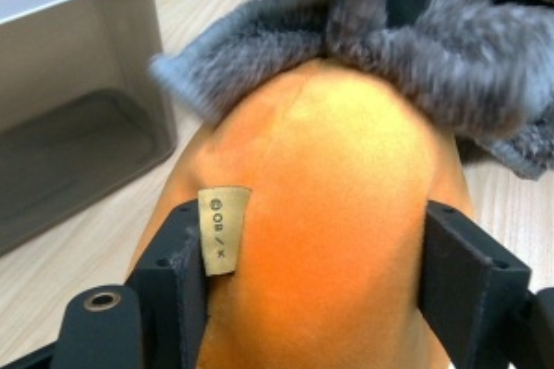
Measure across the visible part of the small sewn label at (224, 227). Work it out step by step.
Actual span ≈ 1.9 cm
Opposite edges: (224, 188), (224, 273)
Span in the image = 273 - 188 = 85 px
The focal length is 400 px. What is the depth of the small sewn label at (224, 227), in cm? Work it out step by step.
Depth = focal length · actual span / span in the image = 400 · 1.9 / 85 = 8.9 cm
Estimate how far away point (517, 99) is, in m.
0.102
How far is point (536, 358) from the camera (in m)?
0.065
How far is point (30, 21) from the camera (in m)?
0.164
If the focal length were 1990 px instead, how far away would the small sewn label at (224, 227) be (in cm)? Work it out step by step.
Depth = focal length · actual span / span in the image = 1990 · 1.9 / 85 = 44.5 cm
